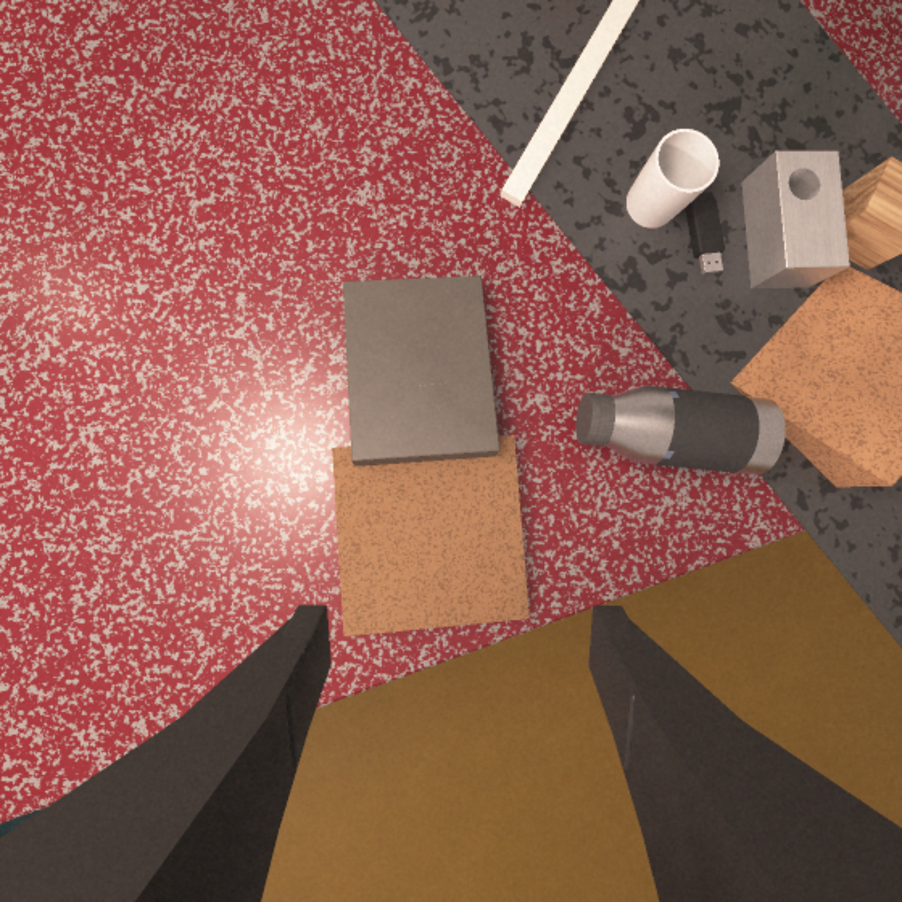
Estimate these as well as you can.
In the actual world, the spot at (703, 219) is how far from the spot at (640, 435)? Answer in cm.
15.5
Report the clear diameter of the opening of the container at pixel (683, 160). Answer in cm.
3.4
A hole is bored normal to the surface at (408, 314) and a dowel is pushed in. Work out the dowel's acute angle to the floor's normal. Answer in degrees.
8
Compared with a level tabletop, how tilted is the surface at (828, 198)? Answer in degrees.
0
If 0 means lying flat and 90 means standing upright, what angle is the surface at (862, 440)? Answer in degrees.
23
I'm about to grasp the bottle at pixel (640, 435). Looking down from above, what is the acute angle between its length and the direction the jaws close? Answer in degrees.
5
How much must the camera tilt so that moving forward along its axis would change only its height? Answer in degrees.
6
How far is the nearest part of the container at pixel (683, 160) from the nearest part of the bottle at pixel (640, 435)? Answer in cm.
10.7
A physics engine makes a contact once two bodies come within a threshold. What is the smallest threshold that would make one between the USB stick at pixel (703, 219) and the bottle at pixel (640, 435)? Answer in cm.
8.2
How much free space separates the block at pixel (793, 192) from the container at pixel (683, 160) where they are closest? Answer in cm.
4.5
